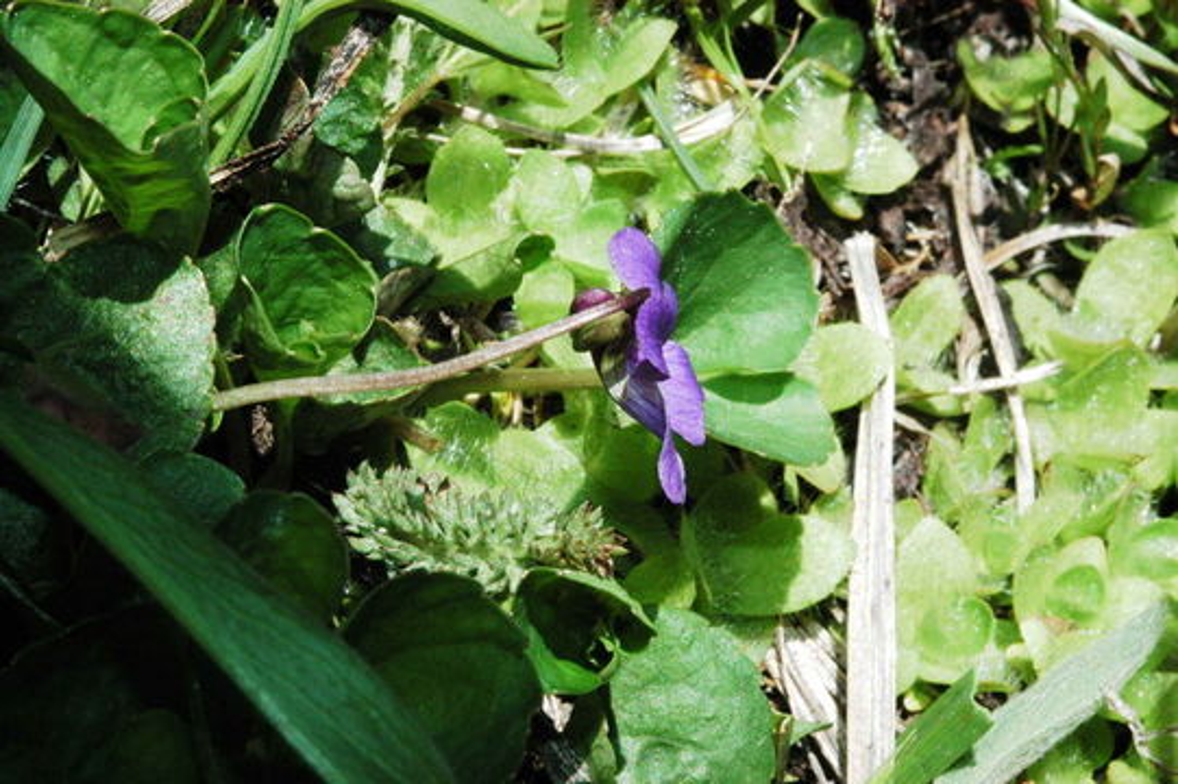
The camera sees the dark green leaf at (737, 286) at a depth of 146 mm.
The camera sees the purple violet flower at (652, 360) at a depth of 134 mm.
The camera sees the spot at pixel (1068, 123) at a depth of 190 mm.
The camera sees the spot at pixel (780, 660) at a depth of 158 mm.
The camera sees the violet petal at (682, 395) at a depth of 136 mm.
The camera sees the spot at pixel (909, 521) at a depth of 167 mm.
